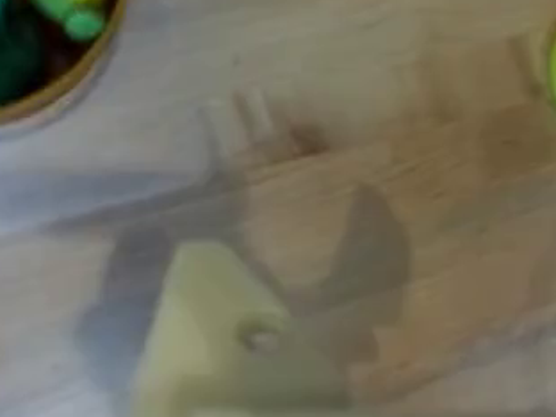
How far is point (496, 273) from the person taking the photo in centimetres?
42.6

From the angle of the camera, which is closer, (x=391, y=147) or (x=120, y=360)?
(x=120, y=360)

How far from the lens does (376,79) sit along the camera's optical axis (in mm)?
420

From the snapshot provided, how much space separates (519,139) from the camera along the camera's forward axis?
1.451ft

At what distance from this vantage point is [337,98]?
1.352ft

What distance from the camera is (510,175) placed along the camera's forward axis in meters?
0.438

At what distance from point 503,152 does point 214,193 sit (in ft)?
0.662

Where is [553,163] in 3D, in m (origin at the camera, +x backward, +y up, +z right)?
(-0.448, 0.032, 0.196)

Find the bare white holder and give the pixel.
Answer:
(225,343)

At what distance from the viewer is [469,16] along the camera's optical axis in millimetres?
443

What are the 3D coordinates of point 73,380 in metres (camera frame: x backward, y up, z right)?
(-0.356, -0.091, -0.107)

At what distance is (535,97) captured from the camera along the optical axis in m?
0.450

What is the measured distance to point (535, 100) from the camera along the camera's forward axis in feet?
1.473

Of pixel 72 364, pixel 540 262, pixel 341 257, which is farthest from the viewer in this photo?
pixel 540 262

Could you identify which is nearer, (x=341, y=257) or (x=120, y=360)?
(x=120, y=360)

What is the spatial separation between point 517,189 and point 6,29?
327mm

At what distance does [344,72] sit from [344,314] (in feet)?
0.505
